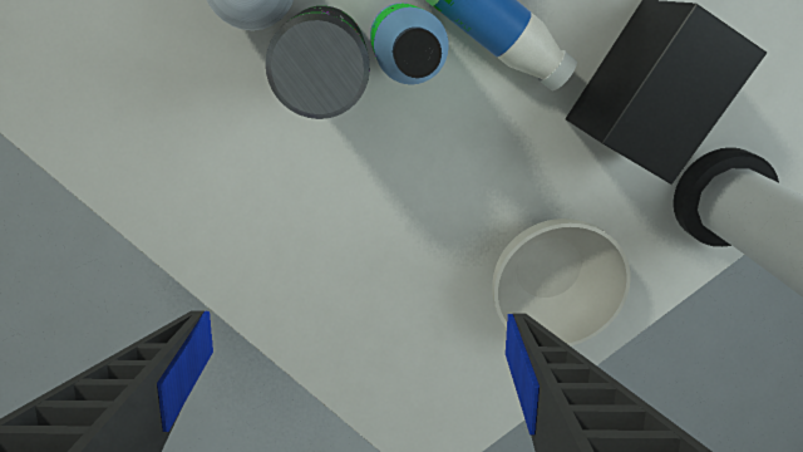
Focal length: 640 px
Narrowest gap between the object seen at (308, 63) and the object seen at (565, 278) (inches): 7.5
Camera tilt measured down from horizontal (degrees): 68
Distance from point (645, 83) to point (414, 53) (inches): 7.0
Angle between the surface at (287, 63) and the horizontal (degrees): 0
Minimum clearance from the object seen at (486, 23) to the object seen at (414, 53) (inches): 0.3
